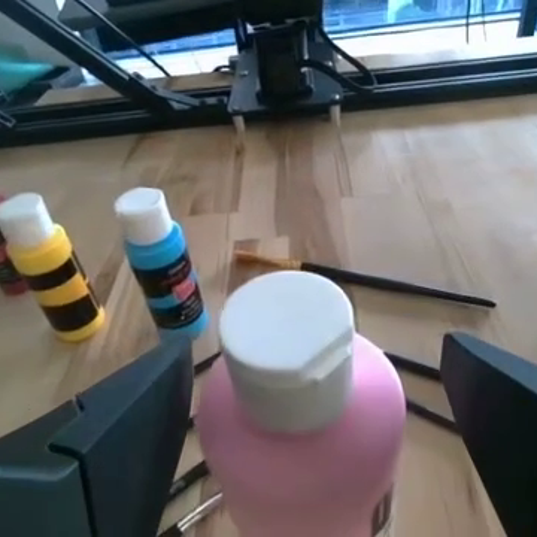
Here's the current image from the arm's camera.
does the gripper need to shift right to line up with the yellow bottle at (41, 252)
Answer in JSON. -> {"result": false}
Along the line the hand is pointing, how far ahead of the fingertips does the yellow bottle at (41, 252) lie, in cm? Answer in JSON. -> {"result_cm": 16.6}
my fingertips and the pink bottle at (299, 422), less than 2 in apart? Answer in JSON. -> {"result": true}
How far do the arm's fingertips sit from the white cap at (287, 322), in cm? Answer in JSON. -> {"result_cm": 2.0}
